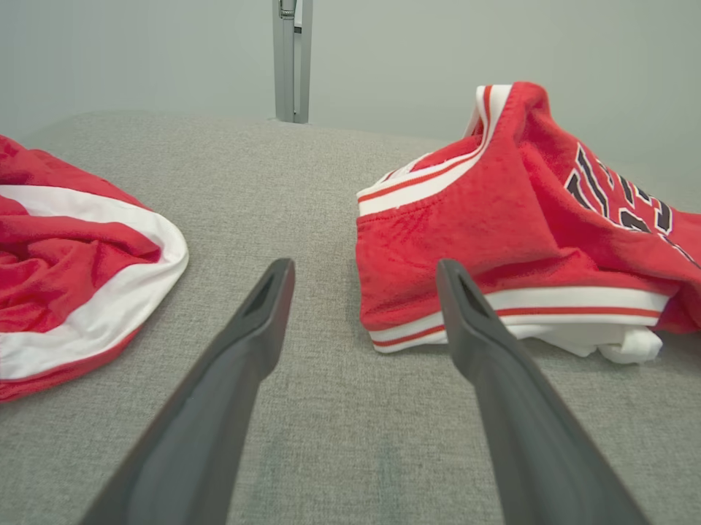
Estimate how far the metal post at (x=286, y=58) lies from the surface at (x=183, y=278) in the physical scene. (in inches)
21.2 inches.
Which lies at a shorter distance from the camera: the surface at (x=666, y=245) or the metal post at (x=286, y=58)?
The surface at (x=666, y=245).
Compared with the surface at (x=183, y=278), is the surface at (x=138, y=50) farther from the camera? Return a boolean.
True
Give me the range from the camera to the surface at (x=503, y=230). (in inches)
5.7 inches.
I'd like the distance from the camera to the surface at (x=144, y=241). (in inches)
7.3 inches.
